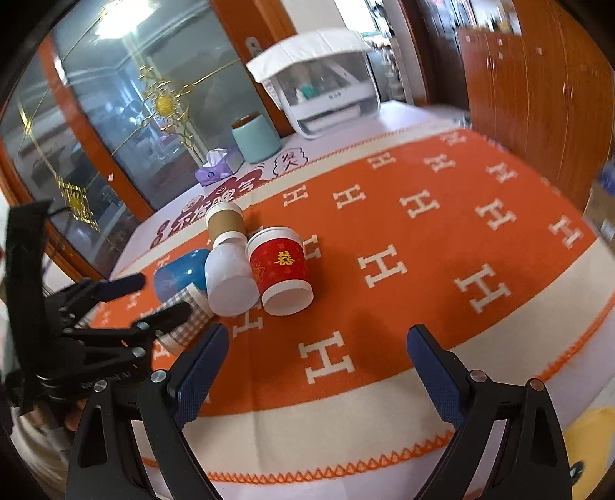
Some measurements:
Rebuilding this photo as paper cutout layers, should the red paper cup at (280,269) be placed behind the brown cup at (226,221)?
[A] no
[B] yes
A
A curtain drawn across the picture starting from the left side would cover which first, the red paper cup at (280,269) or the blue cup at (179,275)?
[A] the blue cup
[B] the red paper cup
A
